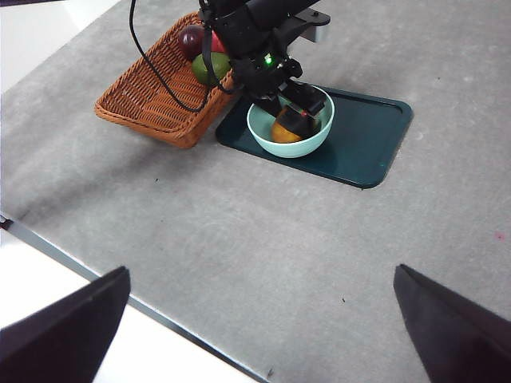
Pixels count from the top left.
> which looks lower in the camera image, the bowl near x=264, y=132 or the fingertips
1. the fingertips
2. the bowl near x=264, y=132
1
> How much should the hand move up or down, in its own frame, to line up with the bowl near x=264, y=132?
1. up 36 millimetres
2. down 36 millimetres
2
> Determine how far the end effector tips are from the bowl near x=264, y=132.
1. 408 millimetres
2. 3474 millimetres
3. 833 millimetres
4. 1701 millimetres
1
